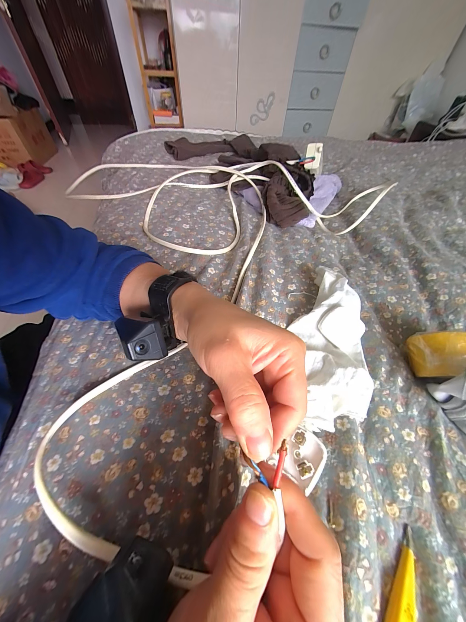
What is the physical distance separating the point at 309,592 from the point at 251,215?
1.690ft

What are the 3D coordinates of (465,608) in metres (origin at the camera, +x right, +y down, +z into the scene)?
(0.166, 0.211, 0.152)

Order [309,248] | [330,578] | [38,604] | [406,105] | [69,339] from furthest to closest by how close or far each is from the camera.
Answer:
[406,105] → [309,248] → [69,339] → [38,604] → [330,578]

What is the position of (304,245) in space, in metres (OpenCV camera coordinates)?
(0.138, -0.127, 0.415)

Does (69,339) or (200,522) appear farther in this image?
(69,339)

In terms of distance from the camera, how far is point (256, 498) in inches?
4.15

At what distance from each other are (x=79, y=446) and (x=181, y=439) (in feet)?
0.298

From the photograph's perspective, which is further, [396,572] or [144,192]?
[144,192]

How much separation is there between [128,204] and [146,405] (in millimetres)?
432

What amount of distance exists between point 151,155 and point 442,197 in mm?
811

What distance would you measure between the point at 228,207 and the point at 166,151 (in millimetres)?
375

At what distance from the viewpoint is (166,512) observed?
0.162 m

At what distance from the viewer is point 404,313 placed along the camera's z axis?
1.046ft

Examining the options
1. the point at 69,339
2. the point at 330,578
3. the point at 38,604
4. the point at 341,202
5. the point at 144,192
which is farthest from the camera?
the point at 341,202

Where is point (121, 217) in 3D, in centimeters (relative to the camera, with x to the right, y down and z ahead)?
(-22.5, -18.9, 43.2)

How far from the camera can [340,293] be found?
0.287 m

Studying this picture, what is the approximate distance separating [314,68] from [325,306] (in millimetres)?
2359

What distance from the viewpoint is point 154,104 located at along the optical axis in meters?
2.013

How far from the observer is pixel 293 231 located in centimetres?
44.5

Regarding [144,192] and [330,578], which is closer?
[330,578]

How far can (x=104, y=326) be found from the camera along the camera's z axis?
0.297 meters

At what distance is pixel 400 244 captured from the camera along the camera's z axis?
399 millimetres

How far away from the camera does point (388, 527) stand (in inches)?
6.83
